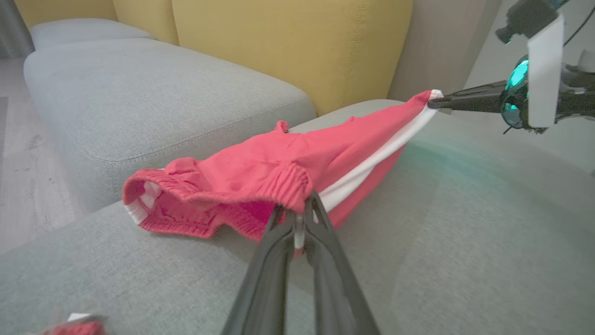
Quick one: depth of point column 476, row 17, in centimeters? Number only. 60.3
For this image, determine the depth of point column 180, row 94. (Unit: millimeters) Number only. 492
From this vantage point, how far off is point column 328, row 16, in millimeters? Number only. 576
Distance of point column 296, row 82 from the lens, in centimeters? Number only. 73.2
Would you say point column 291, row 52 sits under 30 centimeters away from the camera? No.
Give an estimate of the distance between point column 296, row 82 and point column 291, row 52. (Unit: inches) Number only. 3.5
